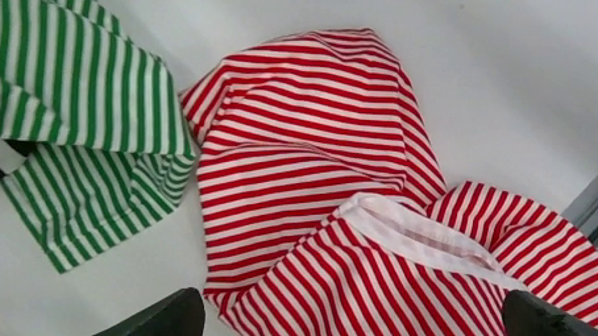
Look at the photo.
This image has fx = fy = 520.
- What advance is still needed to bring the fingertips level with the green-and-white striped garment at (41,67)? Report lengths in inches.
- I'd say 7.5 inches.
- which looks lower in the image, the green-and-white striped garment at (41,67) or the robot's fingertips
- The robot's fingertips are lower in the image.
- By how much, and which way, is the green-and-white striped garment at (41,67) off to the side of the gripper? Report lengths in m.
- 0.191 metres left, approximately.
